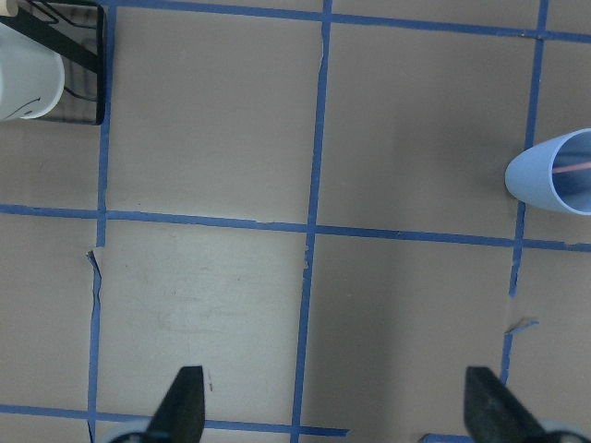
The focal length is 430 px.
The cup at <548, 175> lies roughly 32.8 cm from the fingertips.
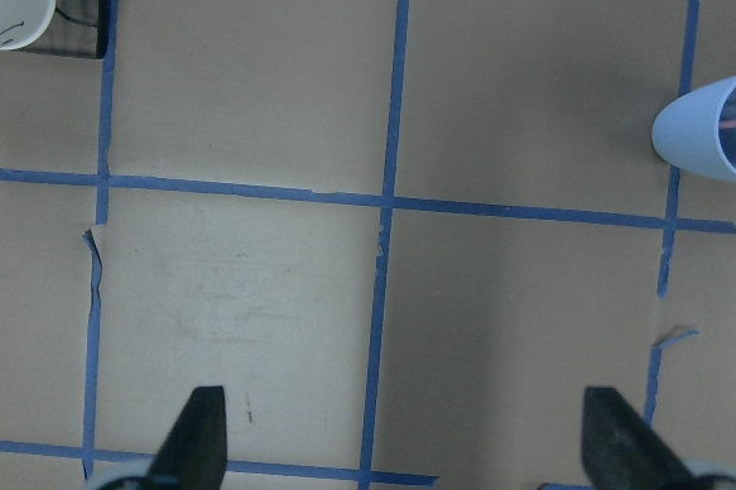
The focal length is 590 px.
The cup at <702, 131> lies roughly 34.7 cm from the fingertips.
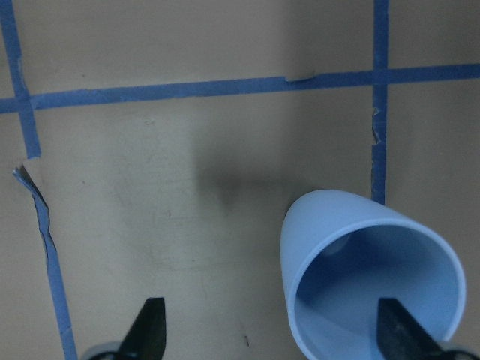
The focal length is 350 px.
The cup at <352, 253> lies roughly 11.1 cm from the fingertips.
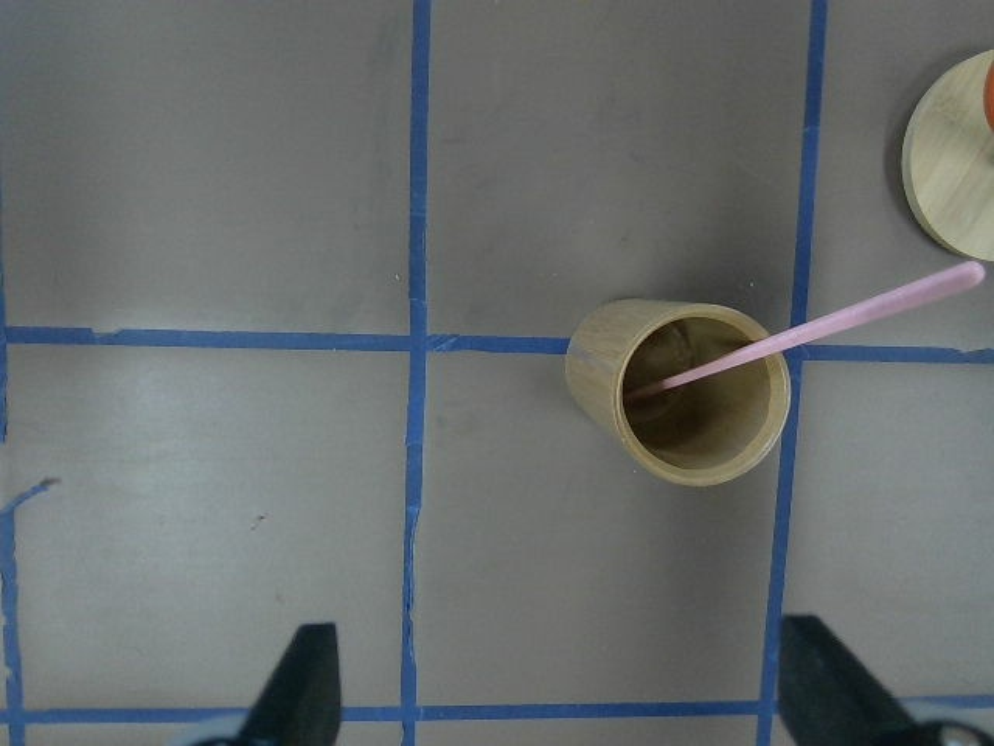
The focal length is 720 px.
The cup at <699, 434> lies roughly 24.4 cm from the fingertips.
